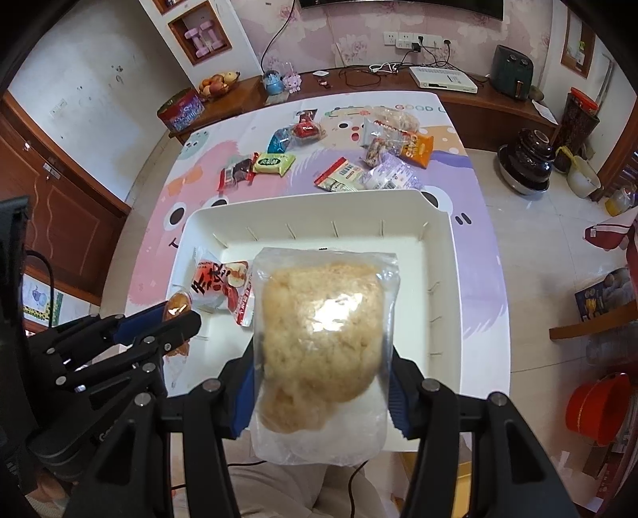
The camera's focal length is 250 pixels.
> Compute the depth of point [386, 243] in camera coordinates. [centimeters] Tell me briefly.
Along the camera's viewing axis, point [386, 243] is 30.2 centimeters out.
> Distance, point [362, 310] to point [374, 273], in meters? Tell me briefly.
Measured in 3D, the distance from point [362, 310] to point [374, 273] is 0.016 meters.
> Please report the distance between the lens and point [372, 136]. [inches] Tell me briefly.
The distance between the lens and point [372, 136] is 13.6 inches.
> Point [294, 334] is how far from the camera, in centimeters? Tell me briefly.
Looking through the camera, point [294, 334] is about 9.2 centimeters away.
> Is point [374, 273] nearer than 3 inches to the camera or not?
no
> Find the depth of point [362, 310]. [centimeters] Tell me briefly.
The camera sees point [362, 310] at a depth of 9.1 centimeters.
